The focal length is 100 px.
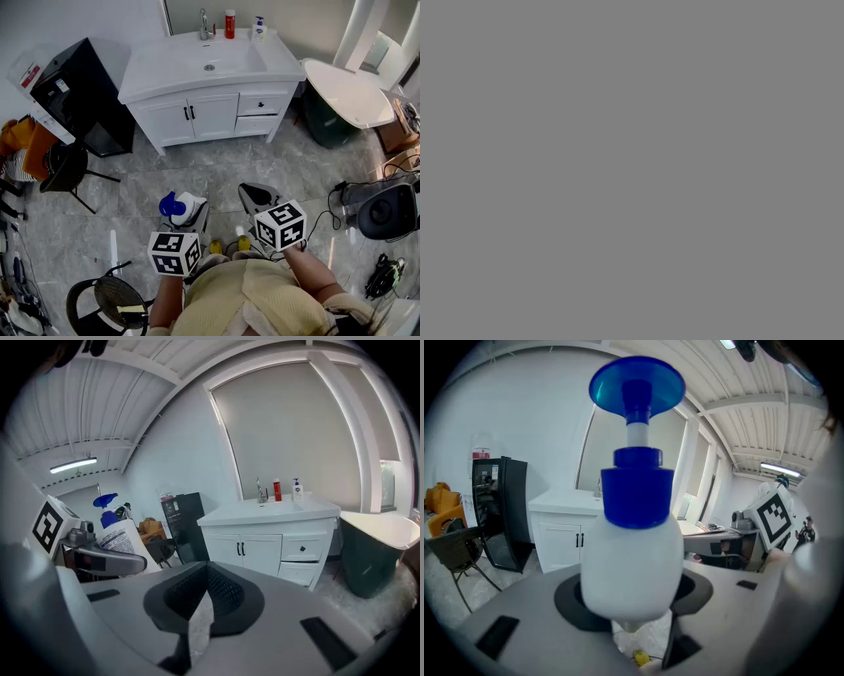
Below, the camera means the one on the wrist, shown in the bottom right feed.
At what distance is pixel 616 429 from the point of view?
41.14 inches

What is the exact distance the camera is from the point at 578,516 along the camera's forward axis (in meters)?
0.610

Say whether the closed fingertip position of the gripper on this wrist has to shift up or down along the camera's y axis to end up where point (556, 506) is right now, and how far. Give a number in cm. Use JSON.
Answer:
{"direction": "up", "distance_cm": 6.0}

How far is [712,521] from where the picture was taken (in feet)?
8.836

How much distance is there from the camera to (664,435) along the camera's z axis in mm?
1384

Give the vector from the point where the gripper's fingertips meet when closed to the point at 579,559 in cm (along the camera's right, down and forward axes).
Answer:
(-46.0, 37.0, 59.0)

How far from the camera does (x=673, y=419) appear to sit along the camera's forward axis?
134.7cm

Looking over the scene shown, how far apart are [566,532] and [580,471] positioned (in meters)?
0.759

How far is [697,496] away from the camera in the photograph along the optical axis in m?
2.226

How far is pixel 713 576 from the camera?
0.054 metres

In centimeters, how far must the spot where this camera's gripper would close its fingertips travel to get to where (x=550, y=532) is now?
72.6

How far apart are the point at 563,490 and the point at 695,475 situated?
246.3 centimetres

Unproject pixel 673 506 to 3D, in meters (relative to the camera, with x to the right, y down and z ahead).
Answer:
(0.696, -0.019, 1.711)

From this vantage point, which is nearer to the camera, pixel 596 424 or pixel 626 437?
pixel 596 424

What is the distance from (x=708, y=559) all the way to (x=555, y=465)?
123.1cm

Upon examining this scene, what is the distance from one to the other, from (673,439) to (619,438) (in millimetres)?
1011

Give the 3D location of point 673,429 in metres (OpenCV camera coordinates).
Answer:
(0.697, -1.393, 1.415)

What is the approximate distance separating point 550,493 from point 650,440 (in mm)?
1465

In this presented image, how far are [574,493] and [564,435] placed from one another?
609mm

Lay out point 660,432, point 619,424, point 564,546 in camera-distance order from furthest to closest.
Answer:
point 660,432 > point 619,424 > point 564,546

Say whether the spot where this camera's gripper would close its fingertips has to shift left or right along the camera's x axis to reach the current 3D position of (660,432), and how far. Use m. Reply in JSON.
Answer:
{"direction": "right", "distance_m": 0.403}

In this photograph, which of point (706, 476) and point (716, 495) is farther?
point (716, 495)

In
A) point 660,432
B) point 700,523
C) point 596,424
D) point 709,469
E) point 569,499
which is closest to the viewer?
point 569,499

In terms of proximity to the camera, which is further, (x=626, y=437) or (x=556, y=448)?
(x=626, y=437)

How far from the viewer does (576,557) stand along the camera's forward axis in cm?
68.4

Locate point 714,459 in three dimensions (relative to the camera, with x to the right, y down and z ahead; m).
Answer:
(1.937, -1.188, 1.866)

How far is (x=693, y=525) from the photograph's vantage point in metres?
2.164
